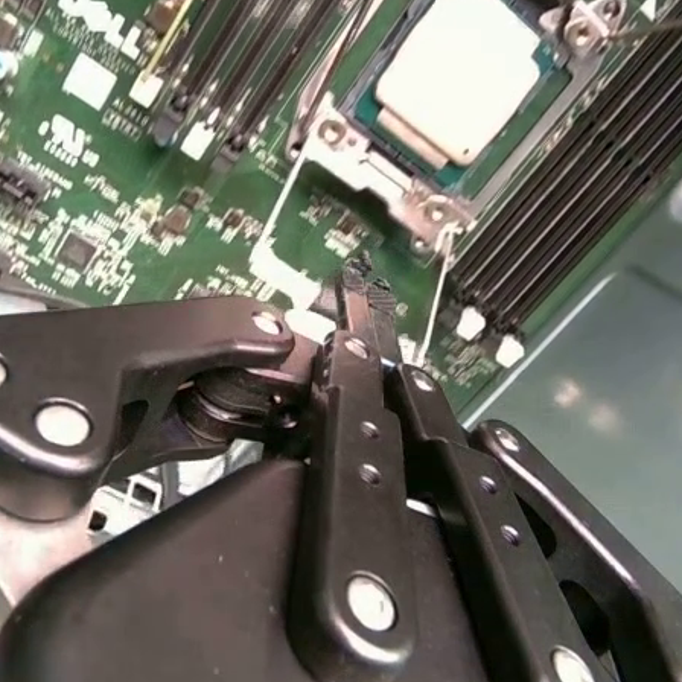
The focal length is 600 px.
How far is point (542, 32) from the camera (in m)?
0.190
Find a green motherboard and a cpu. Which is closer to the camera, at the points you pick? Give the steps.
Green motherboard: at (113, 209), depth: about 20.9 cm
Cpu: at (471, 70), depth: about 18.9 cm
Compare the depths: 18.9 < 20.9
Closer: cpu
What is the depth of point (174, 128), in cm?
18.2
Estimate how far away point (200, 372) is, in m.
0.100
